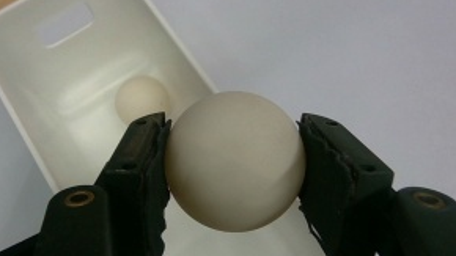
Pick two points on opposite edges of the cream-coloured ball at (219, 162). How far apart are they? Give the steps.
Physical size ~ 3.8 cm
Edges: (165, 162), (304, 162)
Apparent size = 304 - 165 = 139 px
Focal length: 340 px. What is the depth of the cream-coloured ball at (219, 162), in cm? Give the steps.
Depth = focal length * physical size / apparent size = 340 * 3.8 / 139 = 9.3 cm
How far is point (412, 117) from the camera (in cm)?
26.0
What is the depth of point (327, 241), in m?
0.082
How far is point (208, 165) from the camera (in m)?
0.086
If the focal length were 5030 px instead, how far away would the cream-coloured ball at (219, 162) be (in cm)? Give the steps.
Depth = focal length * physical size / apparent size = 5030 * 3.8 / 139 = 137.5 cm
